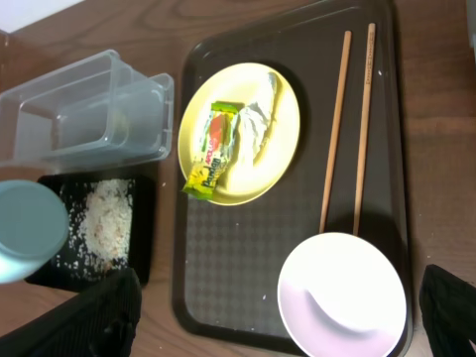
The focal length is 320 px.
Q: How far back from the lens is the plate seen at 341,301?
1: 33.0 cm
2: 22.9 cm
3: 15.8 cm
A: 1
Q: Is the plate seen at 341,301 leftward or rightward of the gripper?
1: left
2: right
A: 2
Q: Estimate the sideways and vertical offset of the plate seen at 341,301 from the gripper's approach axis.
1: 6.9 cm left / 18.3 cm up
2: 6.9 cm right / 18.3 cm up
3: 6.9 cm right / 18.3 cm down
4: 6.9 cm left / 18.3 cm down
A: 3
